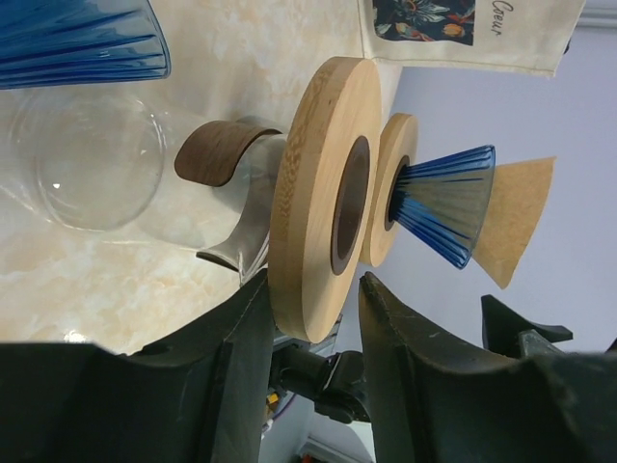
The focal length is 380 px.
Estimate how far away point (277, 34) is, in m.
0.341
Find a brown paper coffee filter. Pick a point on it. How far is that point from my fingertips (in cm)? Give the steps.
Where the fingertips would meet: at (315, 280), depth ≈ 14.9 cm
Brown paper coffee filter: at (522, 183), depth ≈ 23.1 cm
Ahead = object depth − fingertip depth = 23.1 − 14.9 = 8.2 cm
Right of the fingertips ≈ 12.8 cm
Down from the fingertips ≈ -4.9 cm
Total distance = √(ahead² + right² + down²) = √(8.2² + 12.8² + (-4.9)²) = 16.0 cm
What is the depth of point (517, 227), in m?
0.229
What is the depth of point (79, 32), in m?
0.120
